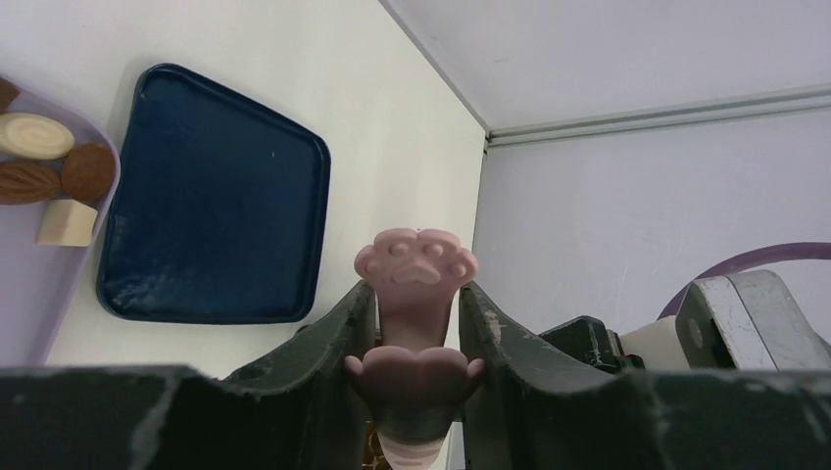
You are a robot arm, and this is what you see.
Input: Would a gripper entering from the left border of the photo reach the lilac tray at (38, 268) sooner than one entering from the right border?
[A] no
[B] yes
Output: [B]
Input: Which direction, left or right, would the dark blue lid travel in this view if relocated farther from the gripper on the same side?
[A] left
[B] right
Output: [A]
